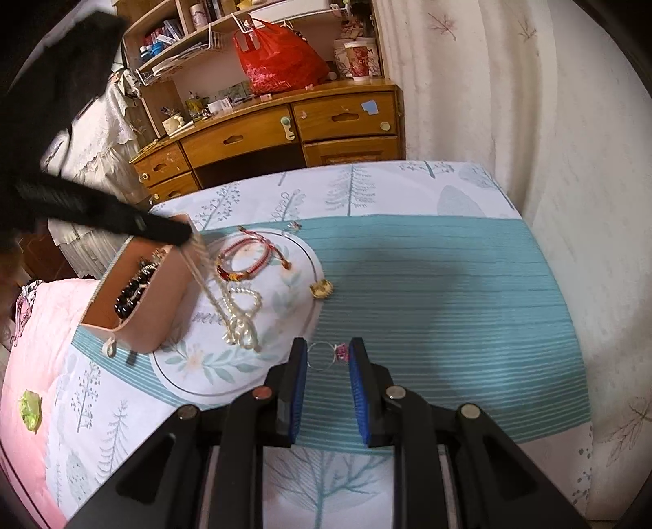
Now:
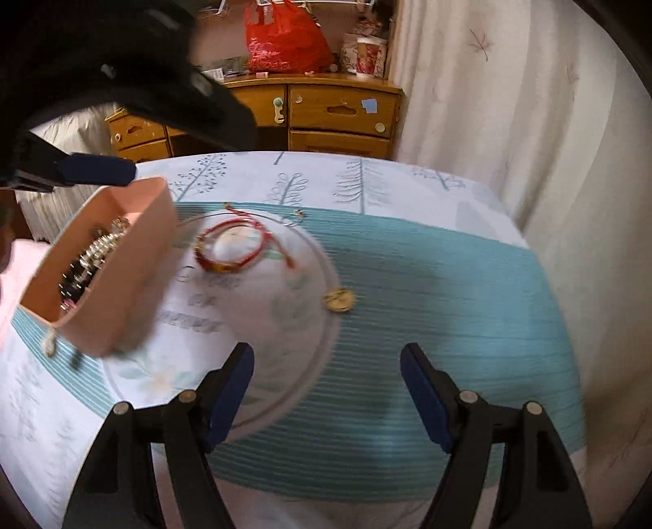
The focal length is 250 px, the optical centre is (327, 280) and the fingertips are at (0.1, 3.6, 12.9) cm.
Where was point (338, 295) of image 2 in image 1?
[320, 285]
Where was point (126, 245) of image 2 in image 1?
[163, 270]
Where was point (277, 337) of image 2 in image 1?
[275, 322]
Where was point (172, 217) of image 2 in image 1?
[198, 243]
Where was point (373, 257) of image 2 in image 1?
[354, 252]
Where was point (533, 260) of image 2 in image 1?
[523, 229]
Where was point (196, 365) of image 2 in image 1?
[219, 348]
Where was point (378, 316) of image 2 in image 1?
[355, 299]
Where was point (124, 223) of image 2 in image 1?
[162, 253]
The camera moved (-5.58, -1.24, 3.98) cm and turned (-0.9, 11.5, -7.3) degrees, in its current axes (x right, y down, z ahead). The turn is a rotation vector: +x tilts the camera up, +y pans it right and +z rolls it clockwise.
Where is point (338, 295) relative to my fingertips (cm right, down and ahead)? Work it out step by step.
Same point in image 1: (320, 285)
Lens distortion: small
With the camera's turn undone = (320, 285) rotated by (0.9, -11.5, 7.3) degrees = (269, 277)
Parallax in x = 269 - 338 = -69 px
Pixels from centre = 269 - 327 = -58 px
Depth = (focal length * move right - pixels from centre * move ahead) / parallax = (250 * (-5.58) - (-58) * 3.98) / (-69) = (-1395 - (-230.84)) / (-69) = -1164.16 / (-69) = 16.9 cm
Right of the camera = (x - centre x) * depth / focal length = (338 - 327) * 16.9 / 250 = 0.7 cm
Down from the camera = (y - centre y) * depth / focal length = (295 - 280) * 16.9 / 250 = 1.0 cm
From the fingertips = (right, down, depth) - fingertips = (0.7, 1.0, 16.9) - (0.1, 3.6, 12.9) = (0.6, -2.6, 4.0) cm
Between the fingers? no
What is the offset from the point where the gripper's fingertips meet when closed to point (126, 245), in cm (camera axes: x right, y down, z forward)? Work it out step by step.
Same point in image 1: (163, 270)
Lens distortion: too large to triangulate
Depth by eye ≈ 14.1 cm
Right of the camera ≈ -15.1 cm
Down from the camera ≈ -2.6 cm
From the fingertips = (right, down, depth) - fingertips = (-15.1, -2.6, 14.1) - (0.1, 3.6, 12.9) = (-15.2, -6.2, 1.2) cm
Between the fingers? no
